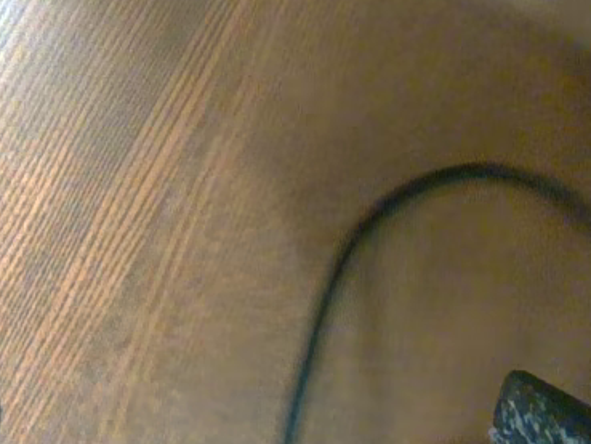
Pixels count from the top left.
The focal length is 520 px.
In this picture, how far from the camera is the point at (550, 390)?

Roughly 87 mm

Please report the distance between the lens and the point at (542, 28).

Roughly 243 mm

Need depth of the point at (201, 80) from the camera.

Roughly 193 mm

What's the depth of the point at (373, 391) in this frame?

Roughly 208 mm

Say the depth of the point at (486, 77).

Roughly 231 mm

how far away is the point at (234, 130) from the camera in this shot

Roughly 196 mm

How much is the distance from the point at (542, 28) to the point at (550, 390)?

Roughly 207 mm

